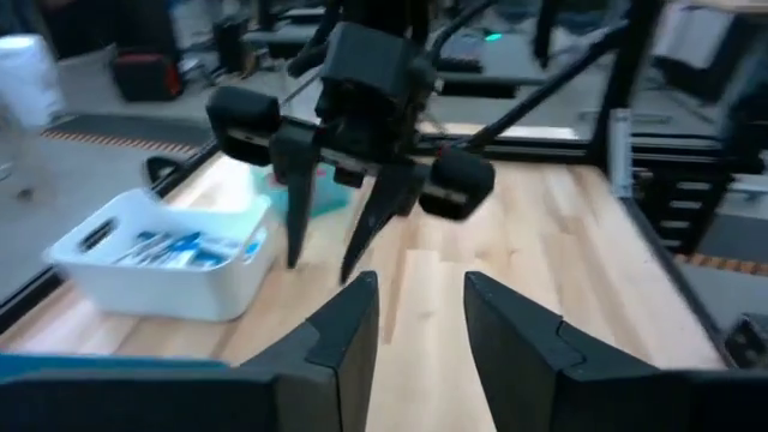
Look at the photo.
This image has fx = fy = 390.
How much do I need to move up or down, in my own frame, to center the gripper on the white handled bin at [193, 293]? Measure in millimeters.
down 145 mm

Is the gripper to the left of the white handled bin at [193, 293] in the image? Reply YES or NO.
NO

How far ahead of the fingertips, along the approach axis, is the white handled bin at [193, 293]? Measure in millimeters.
239 mm

